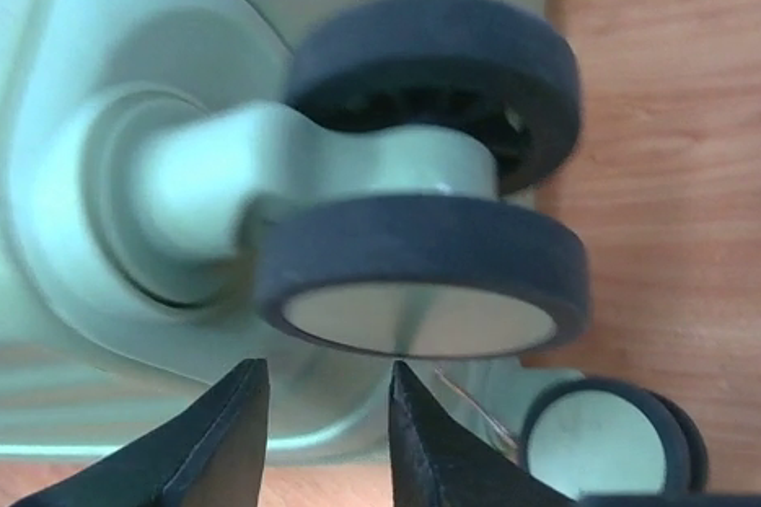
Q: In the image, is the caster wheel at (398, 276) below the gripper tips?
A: No.
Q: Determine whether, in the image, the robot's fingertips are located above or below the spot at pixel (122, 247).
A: Below.
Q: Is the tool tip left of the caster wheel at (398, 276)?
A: Yes.
